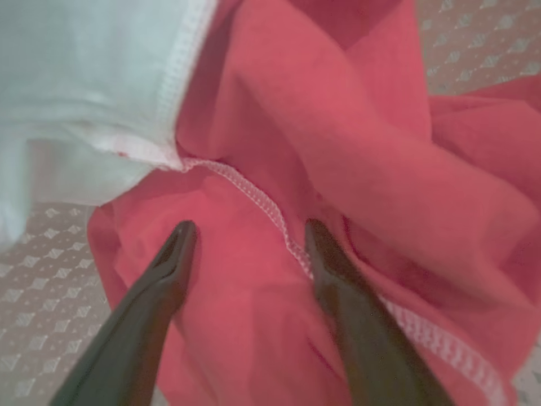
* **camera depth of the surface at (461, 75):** 0.216m.
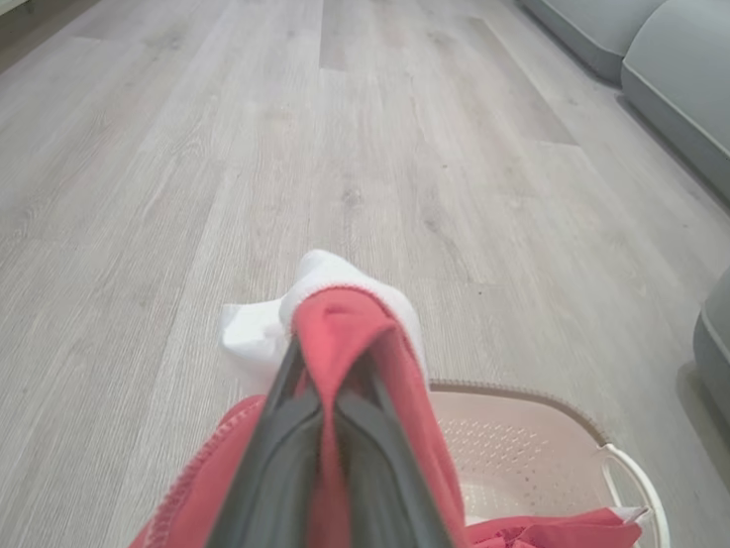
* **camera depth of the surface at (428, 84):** 1.582m.
